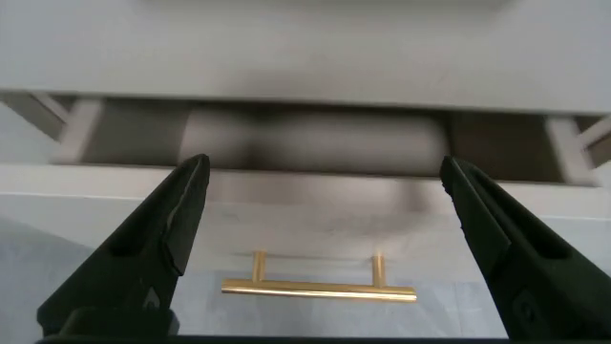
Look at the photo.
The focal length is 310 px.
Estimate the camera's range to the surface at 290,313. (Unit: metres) ~0.616m.
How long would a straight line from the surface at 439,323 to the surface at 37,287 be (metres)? ~0.822m.
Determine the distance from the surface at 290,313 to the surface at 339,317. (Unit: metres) ~0.097m.
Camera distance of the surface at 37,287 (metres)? ~0.633m.
